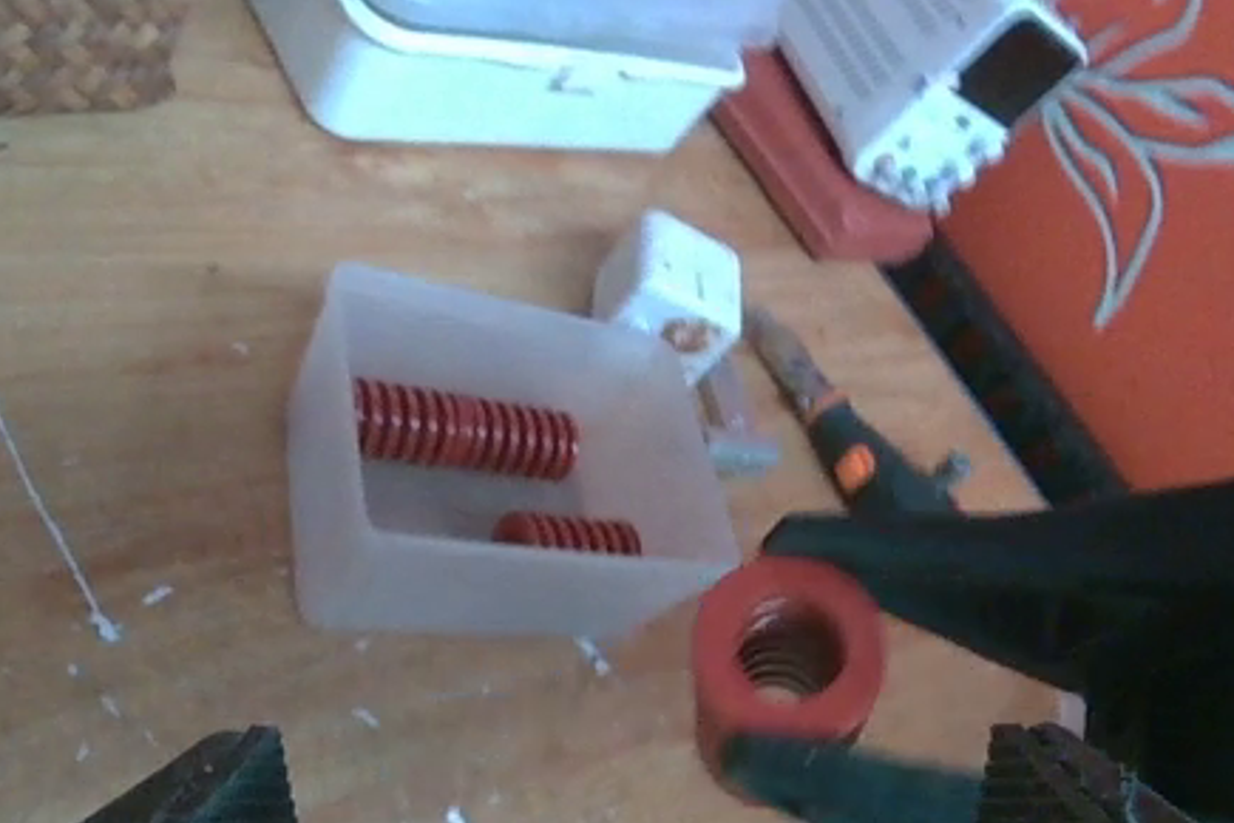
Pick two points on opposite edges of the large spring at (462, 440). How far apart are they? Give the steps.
Real size ≈ 2.8 cm
Endpoints: (459, 468), (469, 395)
Apparent size = √((469 − 459)² + (468 − 395)²) = 74 px
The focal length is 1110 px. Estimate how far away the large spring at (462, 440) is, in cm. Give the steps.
Distance = focal length × real size ÷ apparent size = 1110 × 2.8 ÷ 74 = 42.0 cm
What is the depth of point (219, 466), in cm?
38.7
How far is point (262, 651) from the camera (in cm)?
35.5
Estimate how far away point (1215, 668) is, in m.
0.171
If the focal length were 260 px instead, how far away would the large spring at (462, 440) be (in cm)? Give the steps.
Distance = focal length × real size ÷ apparent size = 260 × 2.8 ÷ 74 = 9.8 cm
